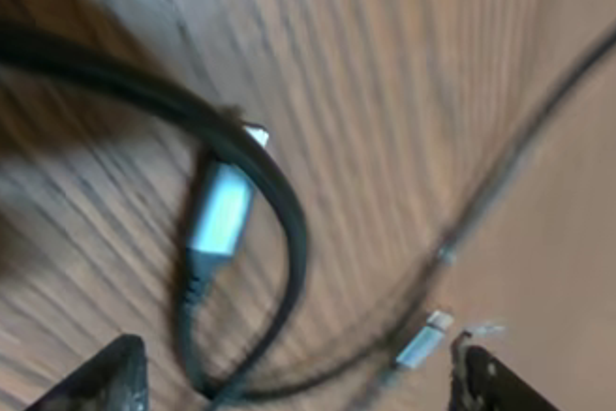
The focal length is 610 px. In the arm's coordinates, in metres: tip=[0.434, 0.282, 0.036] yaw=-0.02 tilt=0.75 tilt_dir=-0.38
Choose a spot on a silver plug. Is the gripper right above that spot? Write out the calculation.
Silver plug: at (216, 214)
Where the gripper would land: (164, 222)
Offset right in the picture ~ 0.009 m
Offset up in the picture ~ -0.001 m
Picture right, in the arm's axes = (cos(yaw), sin(yaw)) = (cos(-0.02), sin(-0.02)) = (1.000, -0.020)
Picture up, in the arm's axes = (-sin(yaw), cos(yaw)) = (0.020, 1.000)
Move = offset right * picture right + offset up * picture up = 0.009 * (1.000, -0.020) + (-0.001) * (0.020, 1.000) = (0.009, -0.001) m
Goal = tip + move = (0.434, 0.282) + (0.009, -0.001) = (0.443, 0.281) m
Distance to move = sqrt(0.009**2 + (-0.001)**2) = 0.009 m
Lined up (within 0.02 m)? 0.009 < 0.02, so yes
